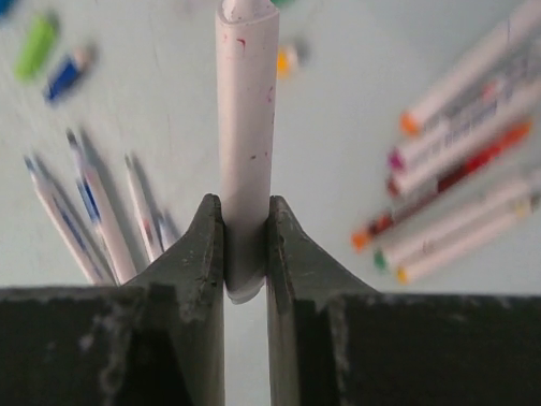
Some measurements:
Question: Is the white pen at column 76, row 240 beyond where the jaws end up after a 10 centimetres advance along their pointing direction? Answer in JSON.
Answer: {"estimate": false}

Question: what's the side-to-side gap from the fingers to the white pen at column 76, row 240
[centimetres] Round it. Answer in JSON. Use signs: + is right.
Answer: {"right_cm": -11}

